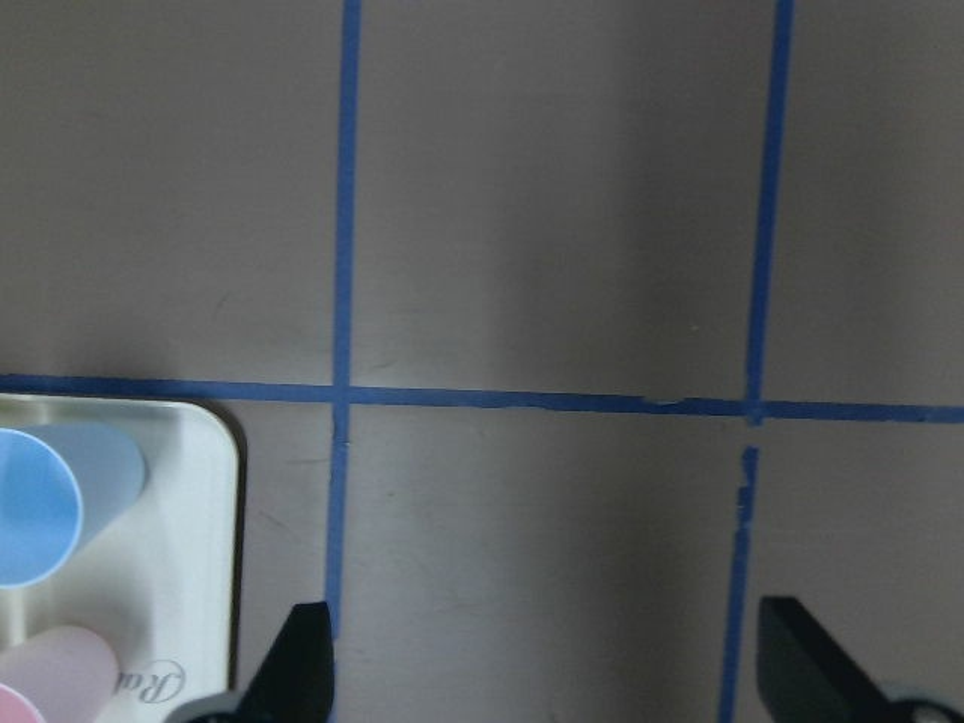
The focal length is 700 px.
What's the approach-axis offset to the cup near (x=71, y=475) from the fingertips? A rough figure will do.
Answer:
16 cm.
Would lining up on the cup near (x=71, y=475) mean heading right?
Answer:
No.
